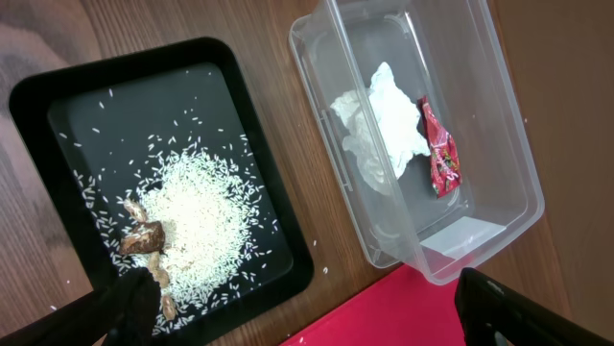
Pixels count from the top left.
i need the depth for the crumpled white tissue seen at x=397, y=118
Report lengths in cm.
roughly 37.5 centimetres
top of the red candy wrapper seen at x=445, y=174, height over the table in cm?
roughly 2.0 centimetres
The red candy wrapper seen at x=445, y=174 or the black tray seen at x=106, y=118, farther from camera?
the red candy wrapper
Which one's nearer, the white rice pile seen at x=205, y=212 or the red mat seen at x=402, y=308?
the white rice pile
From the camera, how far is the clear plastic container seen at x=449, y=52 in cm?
roughly 39.5 centimetres
